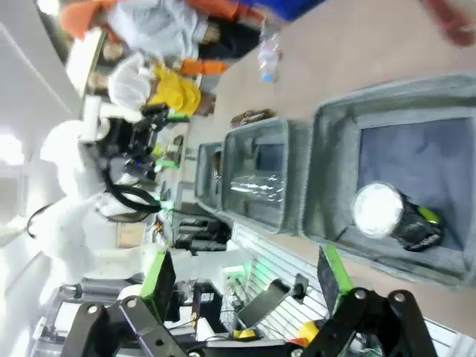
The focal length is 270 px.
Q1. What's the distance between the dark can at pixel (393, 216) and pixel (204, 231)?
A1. 238.4 cm

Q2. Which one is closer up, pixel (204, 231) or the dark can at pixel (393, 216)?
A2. the dark can at pixel (393, 216)

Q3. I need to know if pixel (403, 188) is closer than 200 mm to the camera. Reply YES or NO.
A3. NO

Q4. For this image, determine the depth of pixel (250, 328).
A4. 63.2 cm

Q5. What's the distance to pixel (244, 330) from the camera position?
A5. 89.2 cm

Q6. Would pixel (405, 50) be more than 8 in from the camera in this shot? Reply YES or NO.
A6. YES

